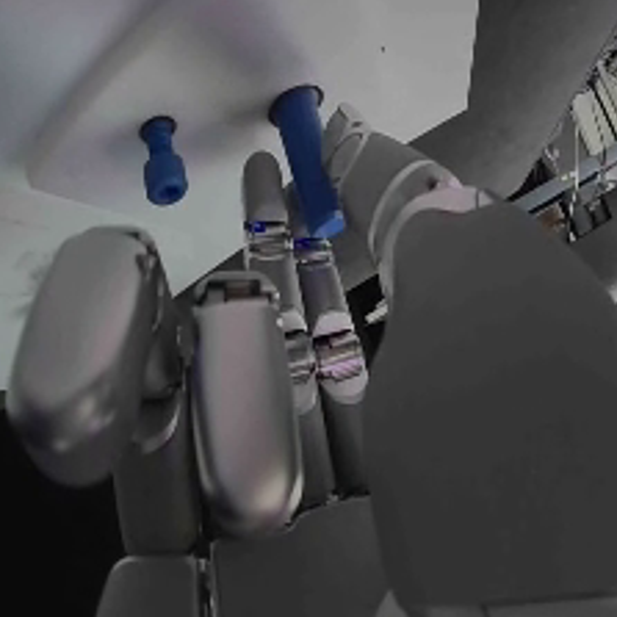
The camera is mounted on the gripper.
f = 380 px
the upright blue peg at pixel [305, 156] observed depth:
12.3 cm
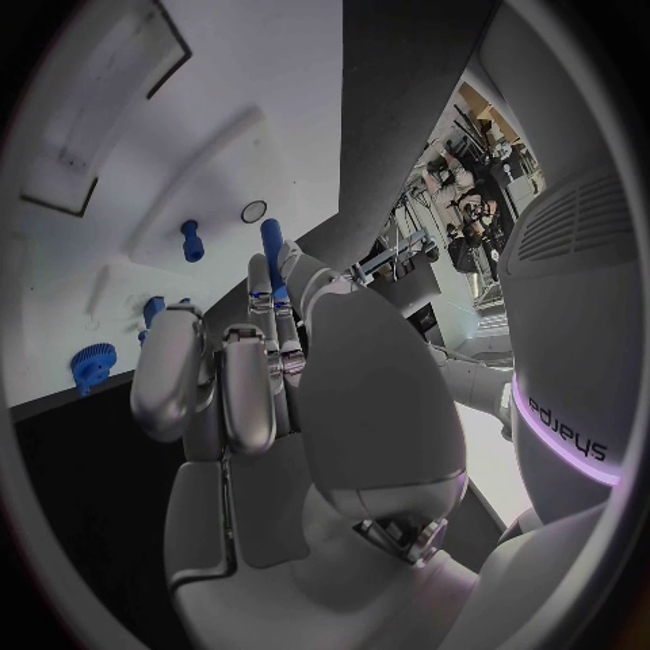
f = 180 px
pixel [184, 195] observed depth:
8.0 cm
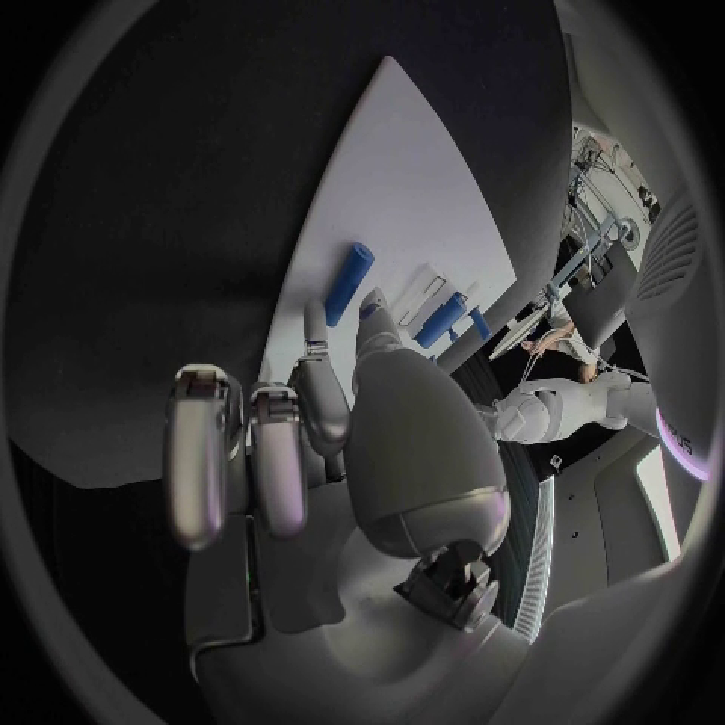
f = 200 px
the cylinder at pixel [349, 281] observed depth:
11.9 cm
